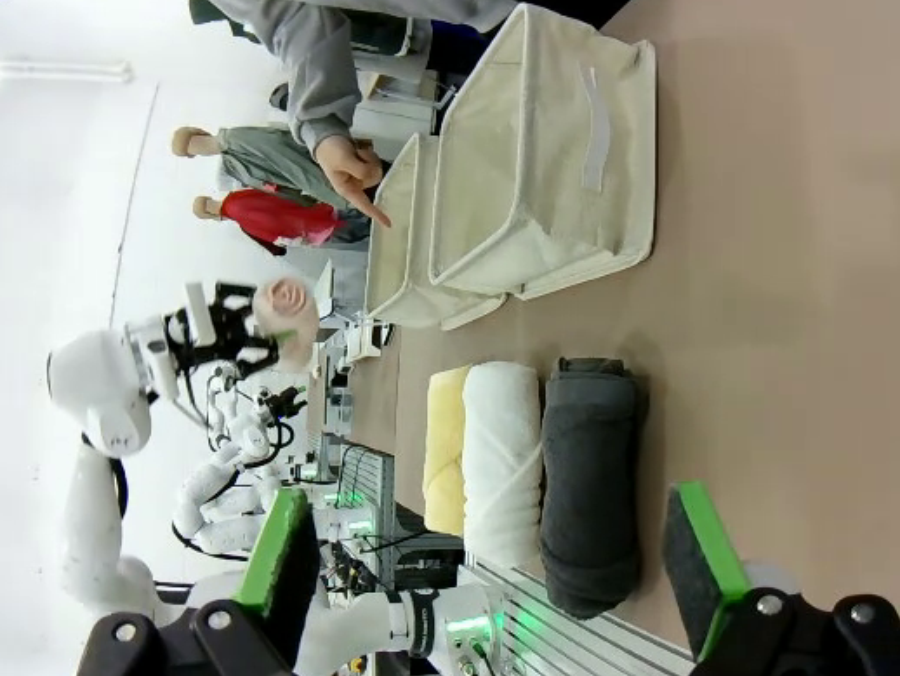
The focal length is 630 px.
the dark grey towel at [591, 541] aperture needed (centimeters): 7.1
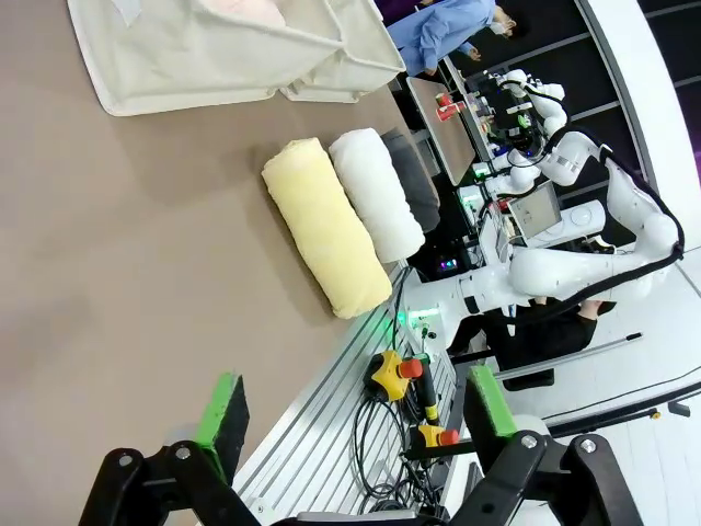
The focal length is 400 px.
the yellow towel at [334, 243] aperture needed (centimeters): 7.4
